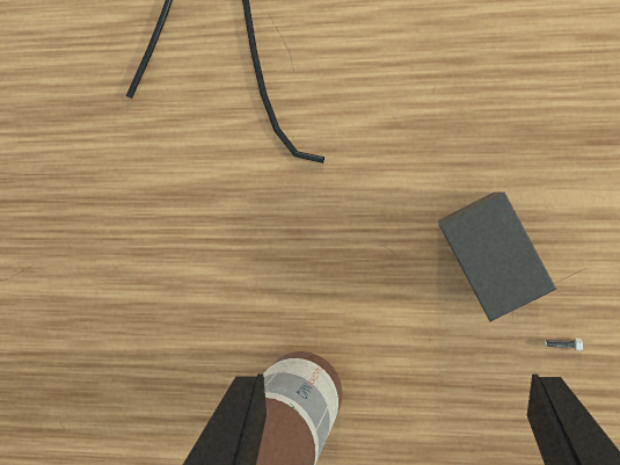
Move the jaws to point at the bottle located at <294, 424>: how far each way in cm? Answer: Left: 3.9 cm, down: 7.4 cm
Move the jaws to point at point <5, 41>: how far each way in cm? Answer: Left: 23.8 cm, up: 6.8 cm
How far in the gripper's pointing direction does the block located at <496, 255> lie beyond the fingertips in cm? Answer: Approximately 11.6 cm
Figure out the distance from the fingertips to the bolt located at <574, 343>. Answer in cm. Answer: Approximately 19.3 cm
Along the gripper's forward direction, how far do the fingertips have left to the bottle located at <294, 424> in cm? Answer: Approximately 6.8 cm
